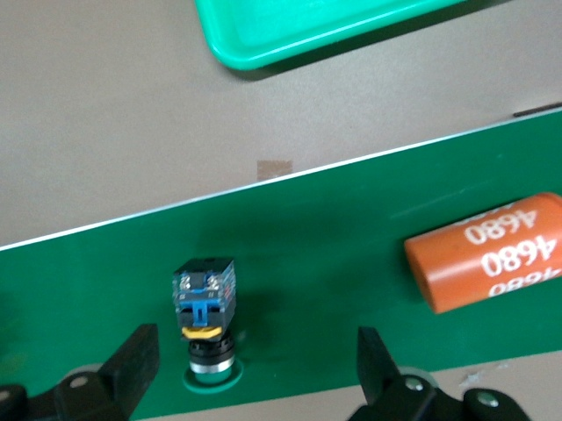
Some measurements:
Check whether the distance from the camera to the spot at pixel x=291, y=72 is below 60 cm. yes
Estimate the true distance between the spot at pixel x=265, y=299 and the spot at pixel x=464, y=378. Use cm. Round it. about 21 cm
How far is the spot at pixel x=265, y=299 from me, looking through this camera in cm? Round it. about 22 cm
